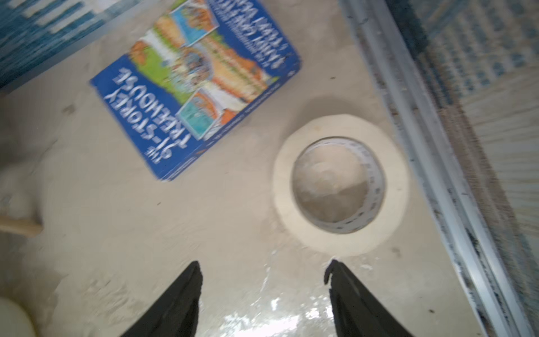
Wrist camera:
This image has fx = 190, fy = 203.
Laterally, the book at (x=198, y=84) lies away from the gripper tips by 8 centimetres left.
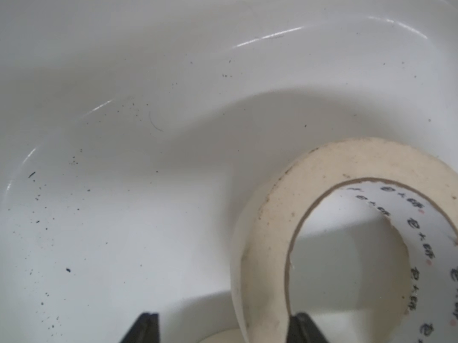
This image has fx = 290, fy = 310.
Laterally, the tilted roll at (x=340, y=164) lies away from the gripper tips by 5 centimetres right.
